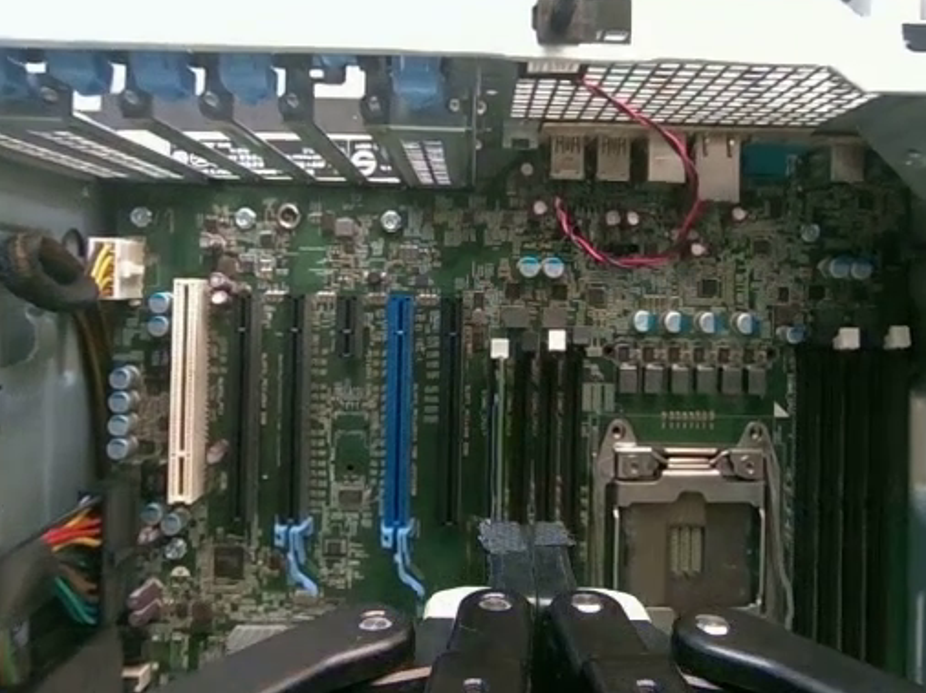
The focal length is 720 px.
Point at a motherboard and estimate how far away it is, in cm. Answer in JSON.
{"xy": [366, 373], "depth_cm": 28.9}
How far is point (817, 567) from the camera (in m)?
0.288
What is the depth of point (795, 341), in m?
0.286
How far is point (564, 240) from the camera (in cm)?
29.3
